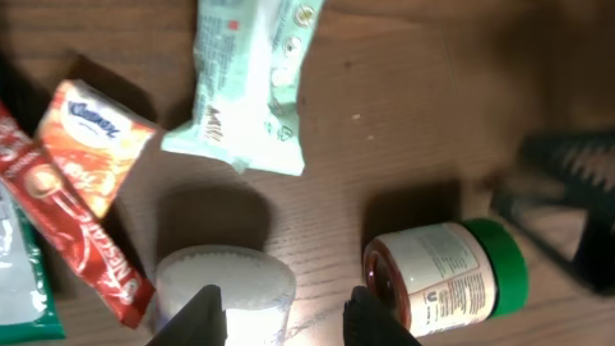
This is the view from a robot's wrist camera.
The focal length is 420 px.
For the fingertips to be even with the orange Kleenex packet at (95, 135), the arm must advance 13 centimetres.
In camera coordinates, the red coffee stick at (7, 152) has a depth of 20 centimetres.
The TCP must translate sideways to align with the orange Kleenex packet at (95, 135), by 10 centimetres left.
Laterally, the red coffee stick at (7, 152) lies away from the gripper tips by 13 centimetres left.
